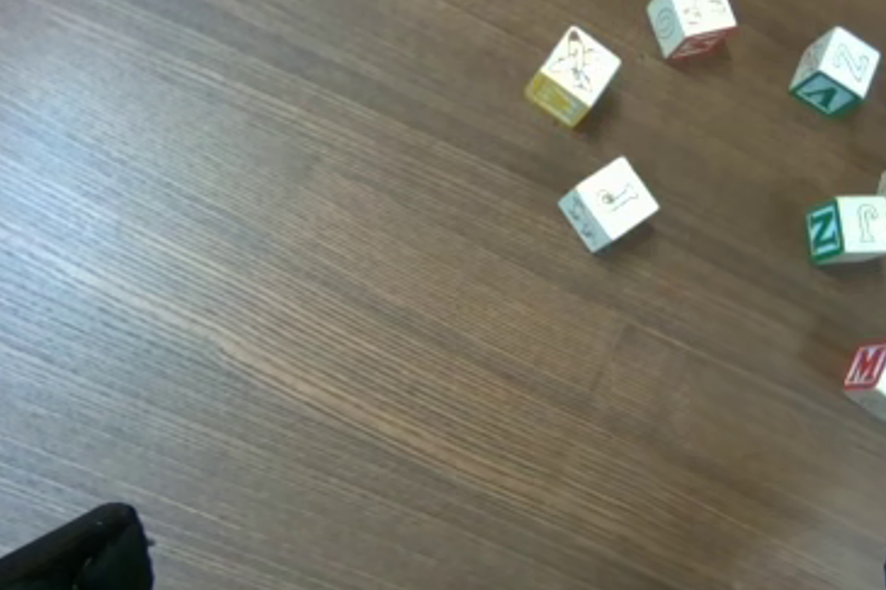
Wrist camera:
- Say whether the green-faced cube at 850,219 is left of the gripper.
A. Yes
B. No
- B. No
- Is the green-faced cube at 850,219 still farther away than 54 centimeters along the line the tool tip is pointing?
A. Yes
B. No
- B. No
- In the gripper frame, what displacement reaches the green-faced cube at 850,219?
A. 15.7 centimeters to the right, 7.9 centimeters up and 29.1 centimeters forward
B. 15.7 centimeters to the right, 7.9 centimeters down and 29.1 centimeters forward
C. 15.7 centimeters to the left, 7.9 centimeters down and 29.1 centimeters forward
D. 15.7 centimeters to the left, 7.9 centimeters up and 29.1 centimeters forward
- B. 15.7 centimeters to the right, 7.9 centimeters down and 29.1 centimeters forward
